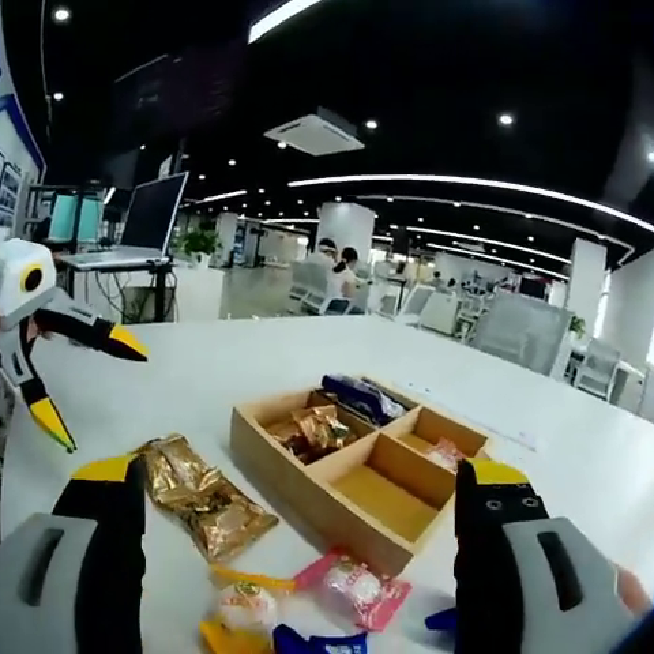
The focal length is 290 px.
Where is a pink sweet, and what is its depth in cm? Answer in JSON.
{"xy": [447, 454], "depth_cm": 25.1}
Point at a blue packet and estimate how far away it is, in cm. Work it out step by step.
Location: (361, 397)
Edge pixels: (329, 374), (395, 418)
Size in the image = sqrt((395 - 329)^2 + (418 - 374)^2) = 79 px
Actual size ≈ 8.7 cm
Depth = focal length * actual size / size in the image = 290 * 8.7 / 79 = 31.9 cm
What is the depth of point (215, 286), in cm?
202.2
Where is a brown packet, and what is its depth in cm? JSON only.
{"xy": [318, 429], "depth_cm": 25.9}
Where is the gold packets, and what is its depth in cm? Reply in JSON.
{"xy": [195, 495], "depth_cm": 18.5}
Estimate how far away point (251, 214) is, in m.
5.194
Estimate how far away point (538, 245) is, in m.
4.100
